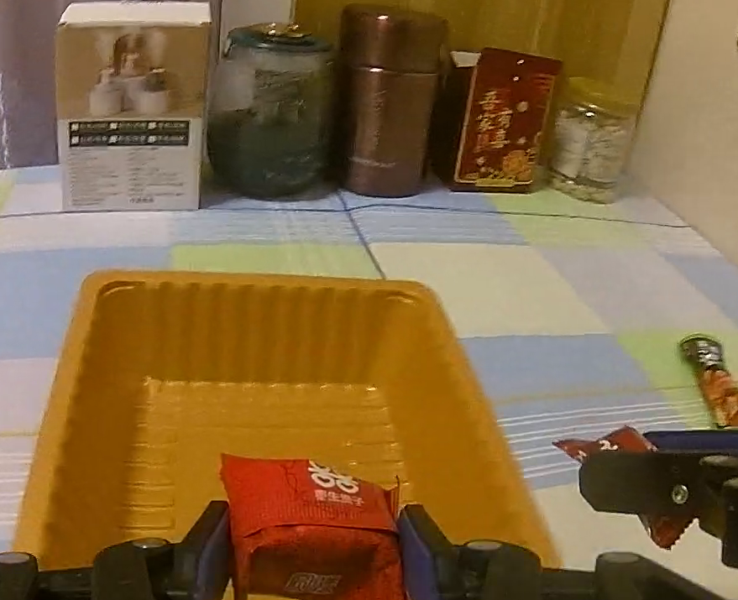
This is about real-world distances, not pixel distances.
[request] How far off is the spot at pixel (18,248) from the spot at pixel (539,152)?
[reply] Roughly 0.607 m.
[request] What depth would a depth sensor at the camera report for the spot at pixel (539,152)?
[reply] Roughly 0.768 m.
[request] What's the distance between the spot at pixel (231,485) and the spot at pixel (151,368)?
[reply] Roughly 0.242 m.
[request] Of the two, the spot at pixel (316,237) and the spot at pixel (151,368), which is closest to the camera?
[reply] The spot at pixel (151,368).
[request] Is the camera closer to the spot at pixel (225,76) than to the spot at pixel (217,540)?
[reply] No.
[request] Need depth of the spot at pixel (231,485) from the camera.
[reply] Roughly 0.142 m.
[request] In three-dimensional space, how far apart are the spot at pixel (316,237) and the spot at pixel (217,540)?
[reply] Roughly 0.458 m.
